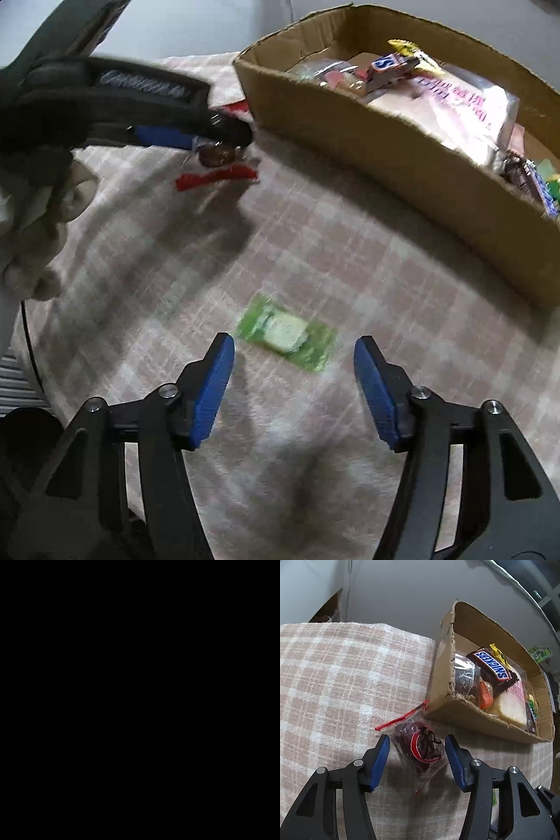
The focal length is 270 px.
### Work out how far the small green packet @ (286, 336) is from the camera's viewpoint. Measure in inches. Roughly is fine.
I'd estimate 5in.

### Need depth of the point at (239, 498) from the camera. Measure in inches. Roughly is fine.
About 4in.

### Report the depth value at the point at (343, 213). Measure in inches. Roughly is fine.
Depth: 6in.

### What distance is the point at (341, 158) from the camera at, in inches? Roughly is fine.
Somewhere near 6in.

### Is the gap between the camera and the point at (260, 277) smaller than 9in? Write 1 for yes and 0 for no.
1

### Less than 2in from the camera: is that where the point at (355, 231) is? Write 1 for yes and 0 for no.
0

### How much is the distance from the point at (355, 231) to the small green packet @ (286, 336), in inches? Roughly is fine.
It comes to 3in.

### Range to the point at (165, 140), in inches? Roughly is fine.
It's 6in away.

